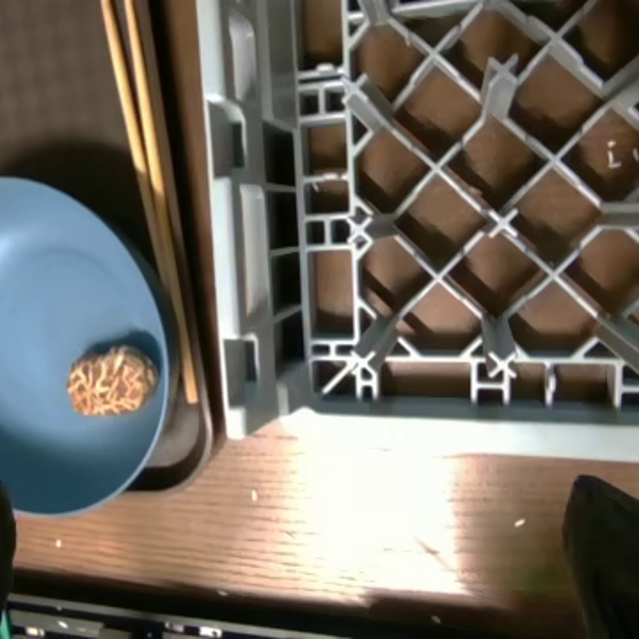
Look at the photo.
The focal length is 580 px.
- What is the fingertip distance to the small brown wrinkled food chunk at (x=114, y=378)?
- About 27.2 centimetres
